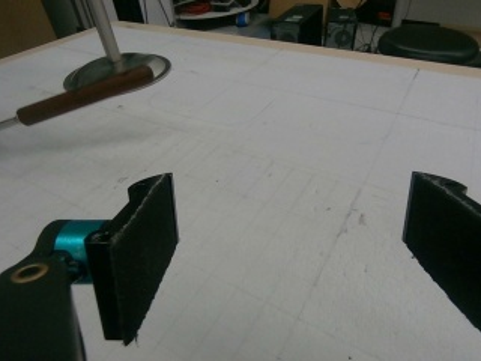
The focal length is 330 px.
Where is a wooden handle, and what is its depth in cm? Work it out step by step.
Location: (136, 78)
Edge pixels: (18, 119), (153, 72)
Size in pixels = sqrt((153 - 18)^2 + (119 - 72)^2) = 143 px
Actual size ≈ 13.0 cm
Distance from the camera = focal length * actual size / size in pixels = 330 * 13.0 / 143 = 30.0 cm
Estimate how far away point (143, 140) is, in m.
0.326
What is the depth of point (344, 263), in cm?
20.5
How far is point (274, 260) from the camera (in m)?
0.210
